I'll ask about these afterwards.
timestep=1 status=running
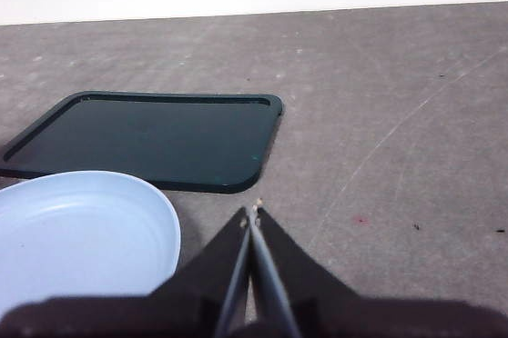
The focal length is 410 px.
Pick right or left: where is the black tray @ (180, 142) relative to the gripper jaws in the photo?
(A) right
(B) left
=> B
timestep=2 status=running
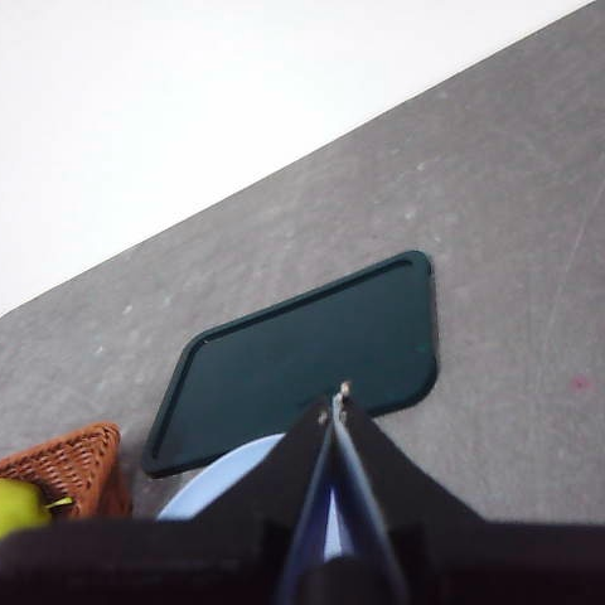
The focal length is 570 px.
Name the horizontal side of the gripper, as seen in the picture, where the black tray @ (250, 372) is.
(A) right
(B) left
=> B
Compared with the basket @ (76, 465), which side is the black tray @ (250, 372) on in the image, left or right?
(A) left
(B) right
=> B
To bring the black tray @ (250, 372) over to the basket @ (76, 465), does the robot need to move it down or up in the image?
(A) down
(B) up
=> A
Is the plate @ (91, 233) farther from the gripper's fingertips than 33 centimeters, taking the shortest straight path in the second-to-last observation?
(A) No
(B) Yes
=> A
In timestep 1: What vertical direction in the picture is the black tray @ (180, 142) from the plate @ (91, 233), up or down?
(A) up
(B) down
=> A
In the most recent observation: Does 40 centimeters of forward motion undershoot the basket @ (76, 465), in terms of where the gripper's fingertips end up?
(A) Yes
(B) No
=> B
